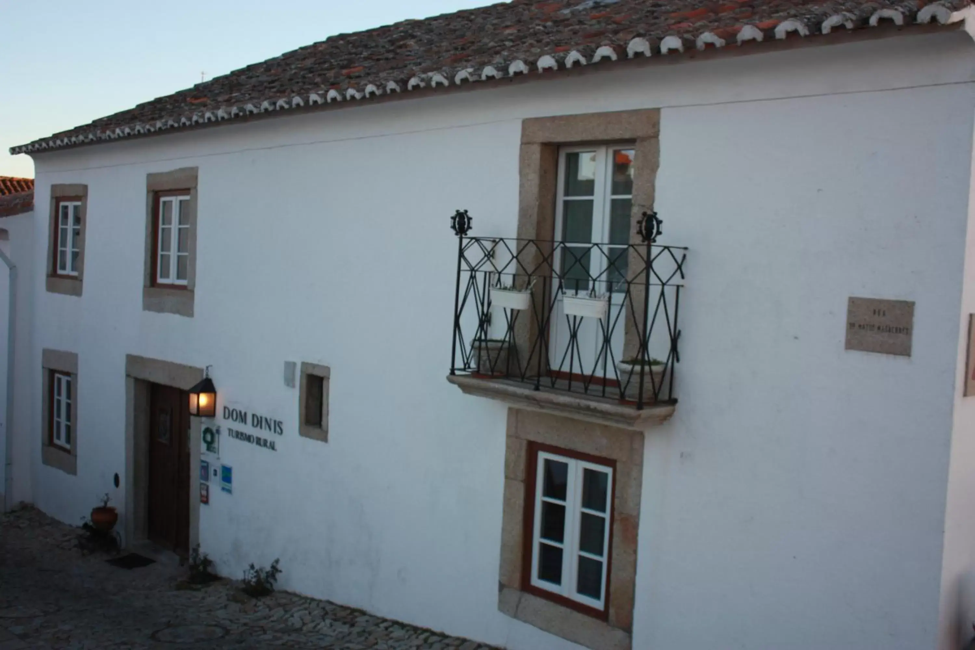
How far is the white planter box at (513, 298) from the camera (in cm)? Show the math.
Edge pixels: (490, 297), (530, 300)
True size ≈ 26.5 cm
Apparent size = √((530 - 490)² + (300 - 297)²) = 40 px
Focal length ≈ 970 px
Depth = focal length × true size / apparent size = 970 × 26.5 / 40 = 642.6 cm
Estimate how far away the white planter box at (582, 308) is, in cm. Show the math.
Edge pixels: (563, 304), (607, 308)
True size ≈ 27.1 cm
Apparent size = √((607 - 563)² + (308 - 304)²) = 44 px
Depth = focal length × true size / apparent size = 970 × 27.1 / 44 = 597.4 cm
